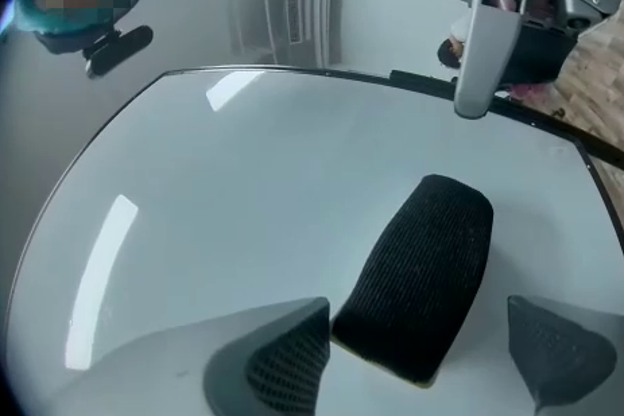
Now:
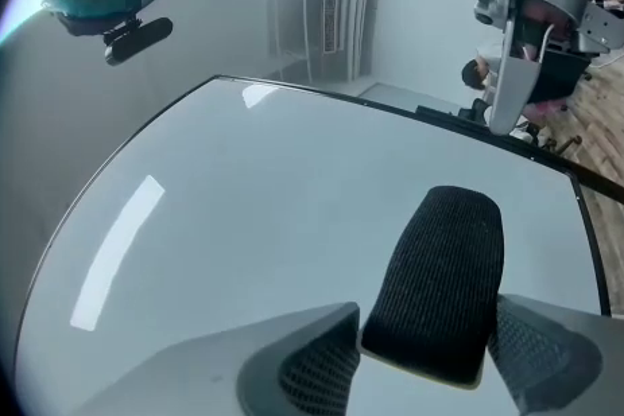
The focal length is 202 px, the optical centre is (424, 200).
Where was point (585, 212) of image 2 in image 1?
[599, 182]
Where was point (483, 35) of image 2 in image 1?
[455, 13]
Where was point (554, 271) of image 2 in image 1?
[583, 253]
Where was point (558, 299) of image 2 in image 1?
[592, 286]
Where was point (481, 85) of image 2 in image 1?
[458, 63]
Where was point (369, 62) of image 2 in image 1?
[339, 50]
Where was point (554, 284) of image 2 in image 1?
[585, 269]
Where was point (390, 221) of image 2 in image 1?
[377, 216]
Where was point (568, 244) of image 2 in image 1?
[589, 220]
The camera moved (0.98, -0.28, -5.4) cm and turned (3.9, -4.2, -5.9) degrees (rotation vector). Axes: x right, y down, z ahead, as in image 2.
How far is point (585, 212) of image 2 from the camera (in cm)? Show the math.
Same point in image 1: (599, 182)
Lens distortion: too large to triangulate
Depth ≈ 27.1 cm
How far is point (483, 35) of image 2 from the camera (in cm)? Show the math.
Same point in image 1: (455, 13)
Lens distortion: too large to triangulate
Depth ≈ 216.3 cm
